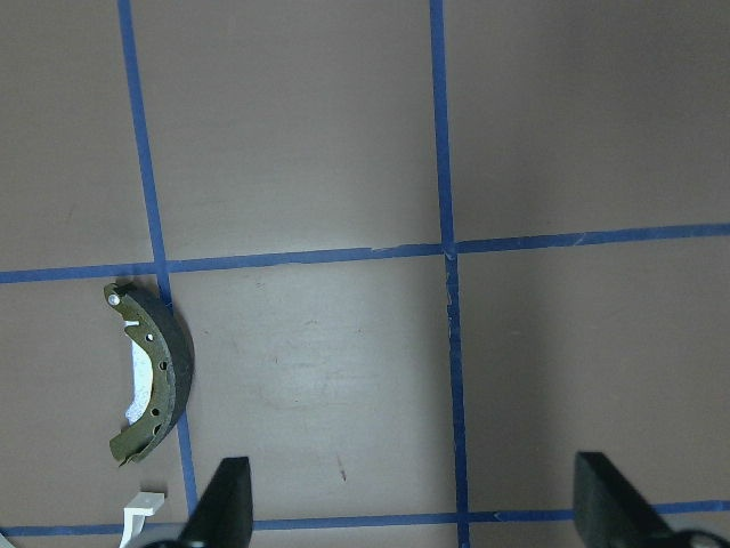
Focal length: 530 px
### Distance from camera to the point at (616, 394) minus distance to the point at (230, 493): what is it?
31.3 centimeters

### For the log: distance between the point at (550, 333) and the point at (616, 394)?
7.7 centimeters

### depth from camera for the point at (550, 333)
43.3 centimeters

### Estimate depth: the point at (331, 223).
42.7 centimeters

